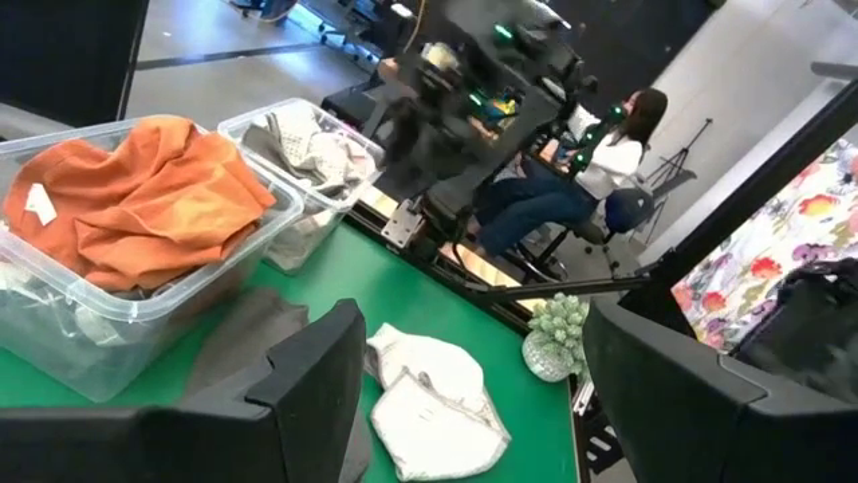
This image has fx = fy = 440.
Q: Robot, how far are your fingertips from the rust-orange towel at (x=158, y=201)? Use centimetres. Roughly is fine. Say it as you would aloud.
A: Thirty-nine centimetres
